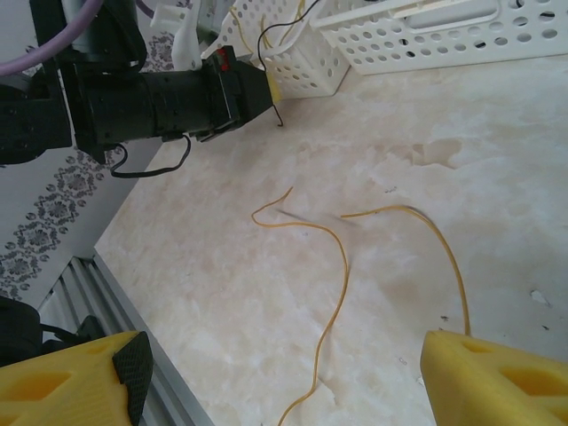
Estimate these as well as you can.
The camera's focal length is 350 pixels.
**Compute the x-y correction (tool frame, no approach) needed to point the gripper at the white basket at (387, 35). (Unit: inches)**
Translate 3.5 inches to the right and 3.3 inches up.

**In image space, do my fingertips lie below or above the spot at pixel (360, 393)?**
The fingertips appear above the spot at pixel (360, 393) in the image.

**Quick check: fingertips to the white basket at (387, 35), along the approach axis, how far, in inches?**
The white basket at (387, 35) is 10.5 inches ahead.

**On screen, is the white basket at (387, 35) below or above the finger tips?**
In the photo, the white basket at (387, 35) is above the finger tips.

